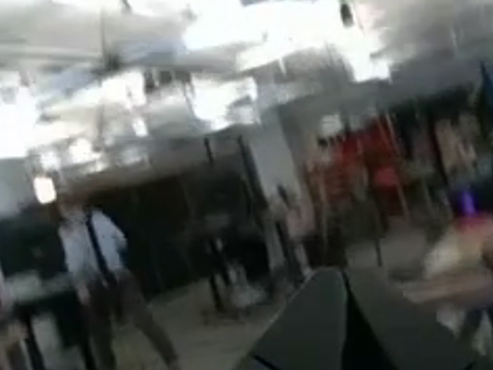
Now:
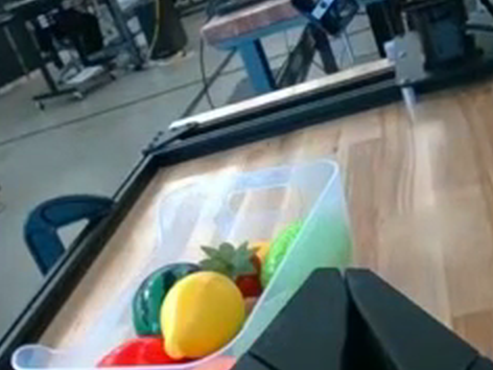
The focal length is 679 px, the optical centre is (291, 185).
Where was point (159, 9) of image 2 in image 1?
[327, 242]
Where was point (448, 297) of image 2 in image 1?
out of view
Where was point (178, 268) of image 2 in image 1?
out of view
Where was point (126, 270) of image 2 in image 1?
out of view
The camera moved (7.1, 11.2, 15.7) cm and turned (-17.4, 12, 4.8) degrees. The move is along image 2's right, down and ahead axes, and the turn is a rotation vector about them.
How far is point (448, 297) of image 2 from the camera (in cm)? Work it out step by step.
Match in image 1: out of view, so can't triangulate
Depth by eye: about 39.7 cm
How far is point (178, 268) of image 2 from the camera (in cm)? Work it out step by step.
Match in image 1: out of view, so can't triangulate
Depth by eye: about 39.3 cm
